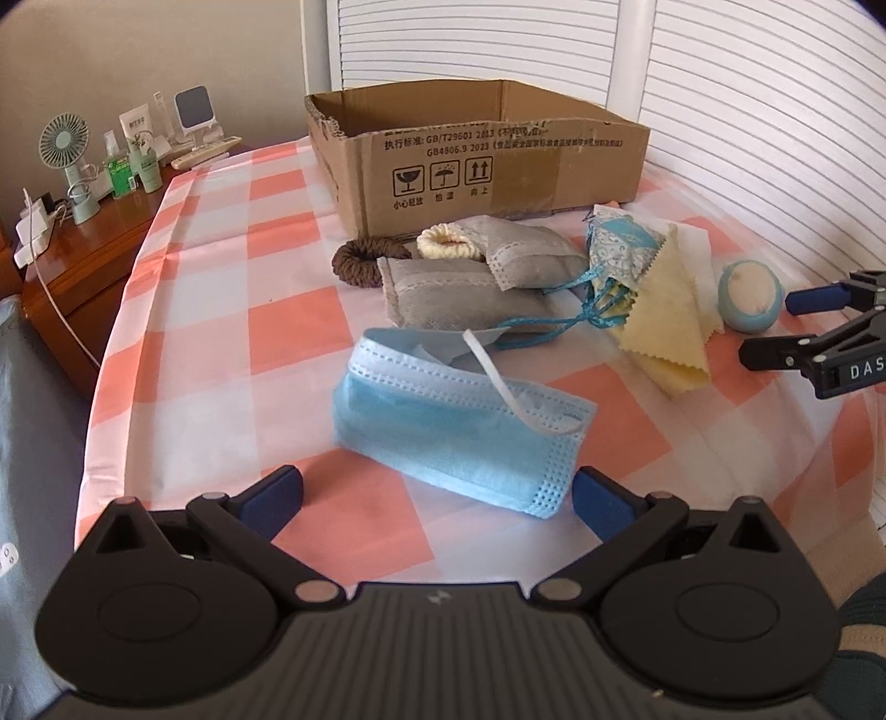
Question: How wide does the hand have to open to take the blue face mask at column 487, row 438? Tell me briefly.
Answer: Just about 82 millimetres.

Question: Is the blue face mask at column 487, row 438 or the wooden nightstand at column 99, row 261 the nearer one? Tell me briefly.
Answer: The blue face mask is nearer.

